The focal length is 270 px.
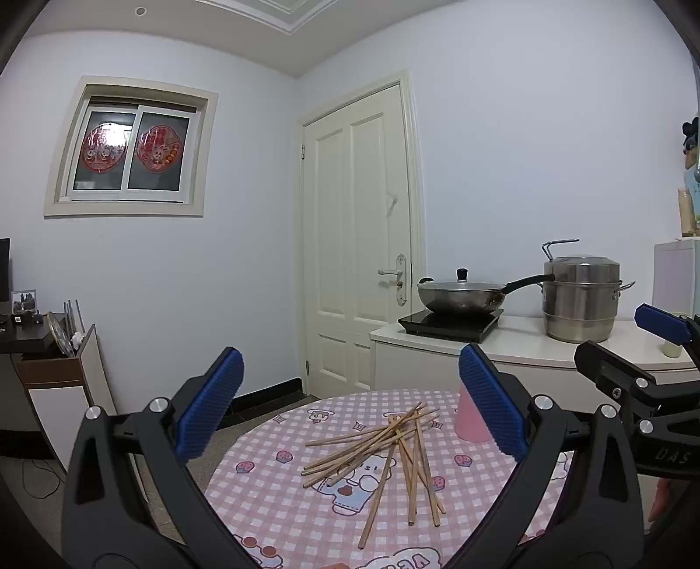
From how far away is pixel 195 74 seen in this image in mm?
1221

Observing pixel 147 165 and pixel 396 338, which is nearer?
pixel 396 338

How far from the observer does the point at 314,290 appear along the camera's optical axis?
1763 mm

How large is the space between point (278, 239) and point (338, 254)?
47.3cm

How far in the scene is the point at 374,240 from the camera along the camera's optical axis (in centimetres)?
143.0

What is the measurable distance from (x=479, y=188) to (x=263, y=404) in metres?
1.841

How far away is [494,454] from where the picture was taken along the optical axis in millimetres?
305

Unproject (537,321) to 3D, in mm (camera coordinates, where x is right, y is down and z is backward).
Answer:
(696, 195, -835)

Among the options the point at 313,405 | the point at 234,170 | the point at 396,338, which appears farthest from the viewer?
the point at 234,170

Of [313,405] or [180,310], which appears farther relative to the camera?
[180,310]

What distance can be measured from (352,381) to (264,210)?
123.9cm

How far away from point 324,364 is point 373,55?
6.870 ft

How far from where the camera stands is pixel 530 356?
20.77 inches

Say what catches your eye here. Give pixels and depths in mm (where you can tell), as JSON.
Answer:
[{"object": "white door", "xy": [359, 245], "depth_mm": 1501}, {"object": "pink checked cloth", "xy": [280, 508]}, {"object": "cup", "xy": [468, 416], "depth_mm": 359}]

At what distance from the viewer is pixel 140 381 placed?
107.2 cm

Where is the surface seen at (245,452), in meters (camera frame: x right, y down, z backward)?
(-0.171, 0.291, -0.335)

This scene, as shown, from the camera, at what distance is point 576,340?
0.541 m

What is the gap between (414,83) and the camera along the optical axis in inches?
46.91
